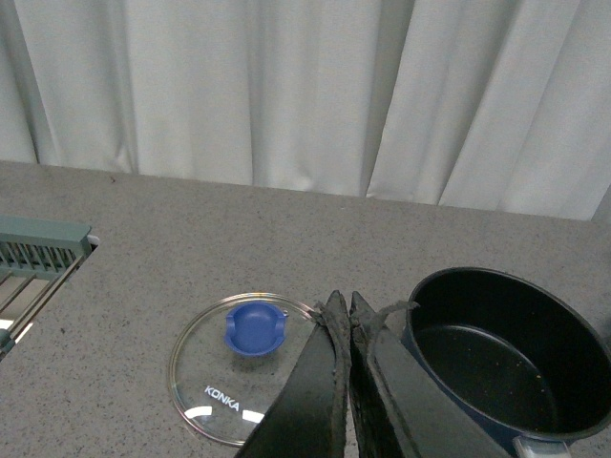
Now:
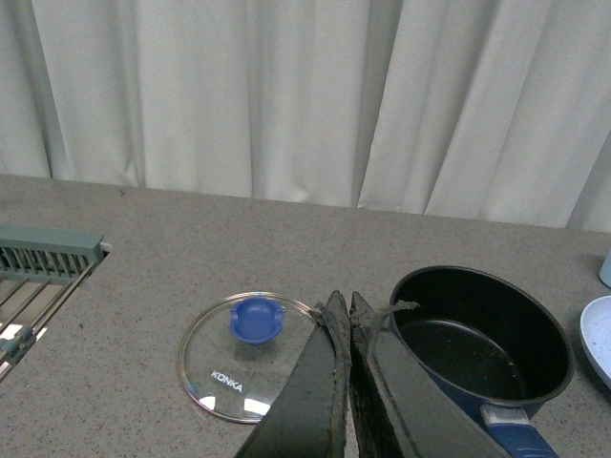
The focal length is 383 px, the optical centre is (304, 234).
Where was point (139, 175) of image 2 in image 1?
[132, 160]
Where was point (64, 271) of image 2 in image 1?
[50, 265]
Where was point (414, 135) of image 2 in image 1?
[431, 119]
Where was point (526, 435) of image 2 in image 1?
out of view
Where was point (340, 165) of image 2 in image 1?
[348, 151]
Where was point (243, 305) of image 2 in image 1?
[241, 311]
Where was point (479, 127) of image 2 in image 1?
[503, 110]
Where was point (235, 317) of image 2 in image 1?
[231, 325]
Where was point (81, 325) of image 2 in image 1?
[63, 330]
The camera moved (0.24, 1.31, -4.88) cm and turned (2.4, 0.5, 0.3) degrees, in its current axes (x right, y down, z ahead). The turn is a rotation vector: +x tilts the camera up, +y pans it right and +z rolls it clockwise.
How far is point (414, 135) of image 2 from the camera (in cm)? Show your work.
Same point in image 1: (431, 119)
Lens distortion: small
Corrected for the turn = (431, 119) rotated by (-2.4, -0.5, -0.3) degrees = (425, 136)
Shift in x = 425 - 414 = 11 px
Pixels from centre = 425 - 304 = 121 px
Depth = (focal length * move right - pixels from centre * move ahead) / shift = (383 * 0.24 - 121 * (-4.88)) / 11 = (91.92 - (-590.48)) / 11 = 682.4 / 11 = 62.0 cm
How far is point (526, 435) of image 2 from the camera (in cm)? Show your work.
Same point in image 1: out of view, so can't triangulate
Depth by eye ~ 28.3 cm
